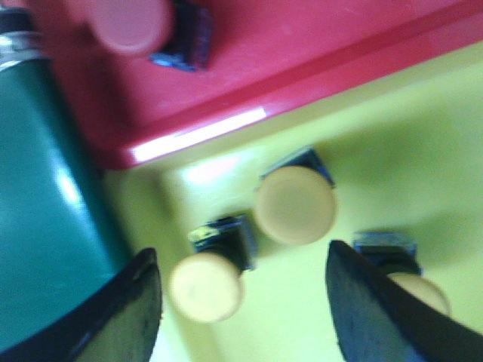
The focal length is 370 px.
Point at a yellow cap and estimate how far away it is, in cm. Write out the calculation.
Position in the image: (294, 210)
Endpoints: (255, 205), (335, 205)
Span in pixels = 335 − 255 = 80 px
Physical span ≈ 3.7 cm
Depth = focal length × physical span ÷ span in pixels = 370 × 3.7 ÷ 80 = 17.1 cm
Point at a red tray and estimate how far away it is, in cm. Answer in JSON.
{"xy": [284, 54], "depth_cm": 22.9}
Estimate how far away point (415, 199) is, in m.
0.234
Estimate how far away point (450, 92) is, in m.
0.219
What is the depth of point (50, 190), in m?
0.198
